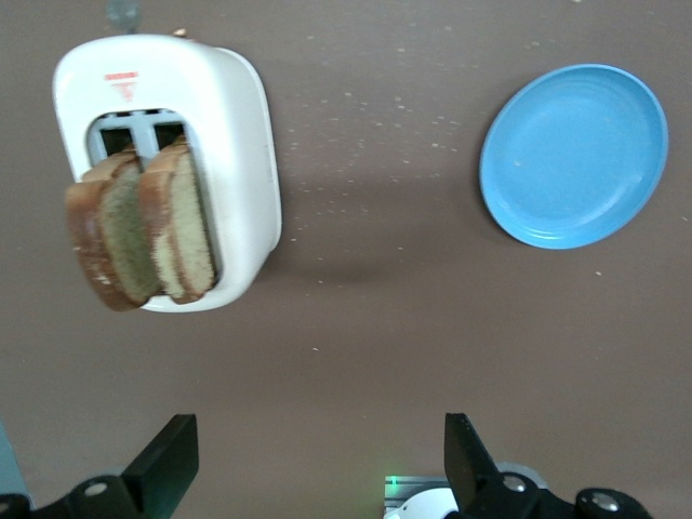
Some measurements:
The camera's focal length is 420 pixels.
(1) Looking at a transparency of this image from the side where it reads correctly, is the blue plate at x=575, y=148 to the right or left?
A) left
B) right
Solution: B
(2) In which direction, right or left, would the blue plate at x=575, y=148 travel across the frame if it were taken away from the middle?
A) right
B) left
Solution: A
